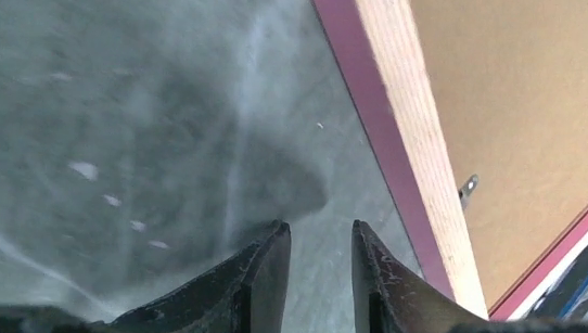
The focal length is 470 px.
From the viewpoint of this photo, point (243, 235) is 14.5cm away.
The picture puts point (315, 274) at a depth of 17.2cm.
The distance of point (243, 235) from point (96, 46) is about 6.9cm.
